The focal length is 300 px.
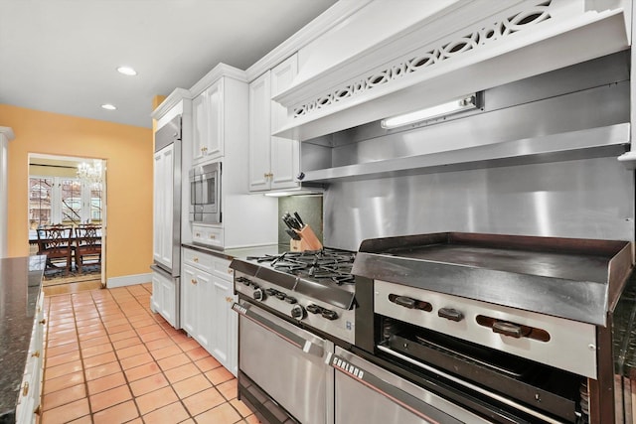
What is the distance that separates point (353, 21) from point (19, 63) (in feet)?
11.3

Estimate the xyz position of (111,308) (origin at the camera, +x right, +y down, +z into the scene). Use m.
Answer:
(-2.68, 1.25, 3.96)

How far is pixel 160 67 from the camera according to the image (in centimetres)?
310

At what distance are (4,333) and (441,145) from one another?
6.39 feet

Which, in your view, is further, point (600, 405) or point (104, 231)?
point (104, 231)

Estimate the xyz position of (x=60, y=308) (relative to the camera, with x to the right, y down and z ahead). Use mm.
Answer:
(-3349, 1252, 3945)

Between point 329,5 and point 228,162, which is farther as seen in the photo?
point 228,162

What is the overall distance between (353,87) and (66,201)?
34.5 feet

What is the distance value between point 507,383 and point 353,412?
2.16 ft

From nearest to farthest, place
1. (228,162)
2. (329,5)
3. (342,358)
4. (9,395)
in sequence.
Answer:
1. (9,395)
2. (342,358)
3. (329,5)
4. (228,162)

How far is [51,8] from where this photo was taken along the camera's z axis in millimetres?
2211

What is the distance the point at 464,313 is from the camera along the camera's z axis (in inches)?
33.7

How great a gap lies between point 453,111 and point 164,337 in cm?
322

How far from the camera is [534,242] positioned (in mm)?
1283

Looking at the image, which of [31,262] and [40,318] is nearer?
[40,318]

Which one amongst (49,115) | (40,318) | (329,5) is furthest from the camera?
(49,115)

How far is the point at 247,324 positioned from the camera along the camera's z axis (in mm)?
1901

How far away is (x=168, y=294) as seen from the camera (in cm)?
325

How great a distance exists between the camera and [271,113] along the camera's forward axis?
241 centimetres

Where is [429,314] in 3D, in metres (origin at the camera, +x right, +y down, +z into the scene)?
(0.35, 0.32, 0.94)

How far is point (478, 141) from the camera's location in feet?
4.97

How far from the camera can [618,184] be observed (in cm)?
115

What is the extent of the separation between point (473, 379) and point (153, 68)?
3668mm
